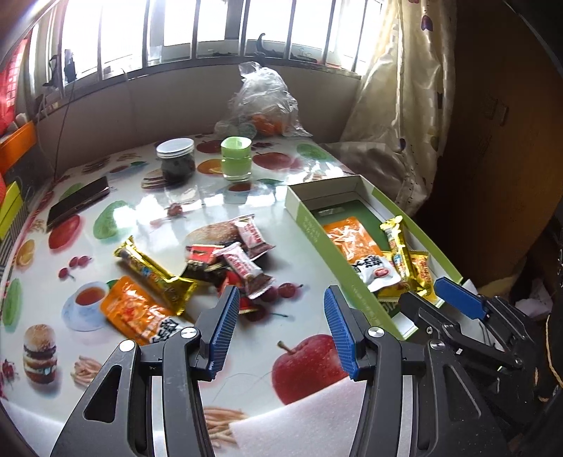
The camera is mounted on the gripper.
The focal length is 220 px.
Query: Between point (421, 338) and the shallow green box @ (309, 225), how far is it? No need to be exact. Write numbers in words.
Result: Nineteen centimetres
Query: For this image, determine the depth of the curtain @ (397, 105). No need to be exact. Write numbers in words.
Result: Fifty-two centimetres
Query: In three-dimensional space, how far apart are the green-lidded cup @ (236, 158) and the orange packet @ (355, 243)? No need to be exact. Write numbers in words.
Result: Twenty-three centimetres
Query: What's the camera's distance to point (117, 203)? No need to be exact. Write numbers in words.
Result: Twenty-nine centimetres
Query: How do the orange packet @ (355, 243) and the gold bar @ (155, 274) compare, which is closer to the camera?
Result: The gold bar
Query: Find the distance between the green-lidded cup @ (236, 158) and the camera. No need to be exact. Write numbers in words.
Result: Thirty-three centimetres
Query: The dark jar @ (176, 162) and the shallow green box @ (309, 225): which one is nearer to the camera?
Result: The shallow green box
